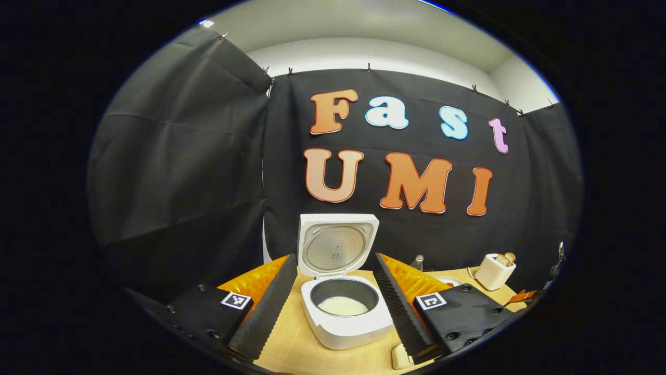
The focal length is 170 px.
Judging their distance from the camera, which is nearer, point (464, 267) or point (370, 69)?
point (464, 267)

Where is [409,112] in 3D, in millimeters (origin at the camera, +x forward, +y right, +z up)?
(763, 416, 479)

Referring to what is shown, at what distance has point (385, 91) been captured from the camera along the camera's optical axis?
79.2cm

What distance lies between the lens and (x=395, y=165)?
2.584 feet

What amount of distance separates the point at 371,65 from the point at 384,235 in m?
1.237

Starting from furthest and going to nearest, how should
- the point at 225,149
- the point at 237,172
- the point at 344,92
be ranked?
the point at 344,92 → the point at 237,172 → the point at 225,149

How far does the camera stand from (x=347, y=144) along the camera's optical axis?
86.9cm

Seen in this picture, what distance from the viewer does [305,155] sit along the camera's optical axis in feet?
3.067

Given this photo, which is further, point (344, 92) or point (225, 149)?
point (344, 92)

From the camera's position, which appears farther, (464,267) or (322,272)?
(464,267)

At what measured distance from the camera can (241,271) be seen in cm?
73.1

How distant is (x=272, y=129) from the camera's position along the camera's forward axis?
37.96 inches

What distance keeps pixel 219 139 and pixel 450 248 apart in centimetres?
133.3

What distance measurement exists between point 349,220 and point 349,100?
814 mm

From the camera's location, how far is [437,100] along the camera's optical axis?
0.707m

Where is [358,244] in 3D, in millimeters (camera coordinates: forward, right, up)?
(485, 77, -192)

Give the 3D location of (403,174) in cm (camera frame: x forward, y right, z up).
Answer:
(77.9, 34.8, 8.2)

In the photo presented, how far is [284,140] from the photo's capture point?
3.186ft

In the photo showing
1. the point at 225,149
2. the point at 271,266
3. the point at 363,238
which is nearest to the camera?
the point at 271,266

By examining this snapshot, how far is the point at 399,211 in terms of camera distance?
0.796m

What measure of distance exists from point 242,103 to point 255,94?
173mm

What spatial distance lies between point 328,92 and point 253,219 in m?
0.999

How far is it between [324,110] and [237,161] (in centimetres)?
59.8
